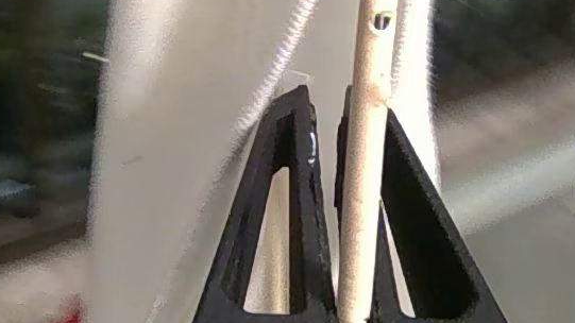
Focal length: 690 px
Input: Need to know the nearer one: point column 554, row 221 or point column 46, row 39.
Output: point column 46, row 39
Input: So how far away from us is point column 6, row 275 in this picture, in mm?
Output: about 759 millimeters
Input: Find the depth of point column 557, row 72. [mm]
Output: about 1275 millimeters
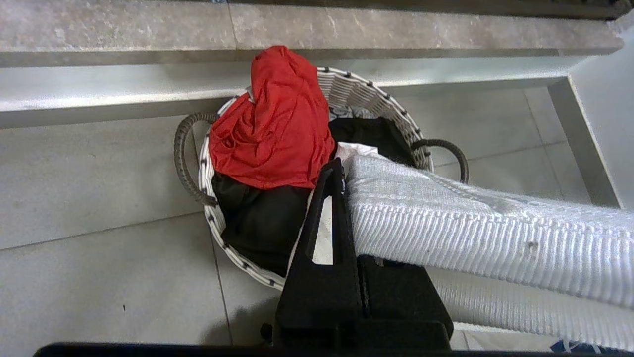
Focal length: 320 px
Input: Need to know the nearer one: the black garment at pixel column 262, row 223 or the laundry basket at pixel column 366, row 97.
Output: the black garment
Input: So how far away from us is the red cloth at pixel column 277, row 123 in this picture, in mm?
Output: about 457 millimeters
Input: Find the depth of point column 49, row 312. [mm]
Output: about 584 millimeters
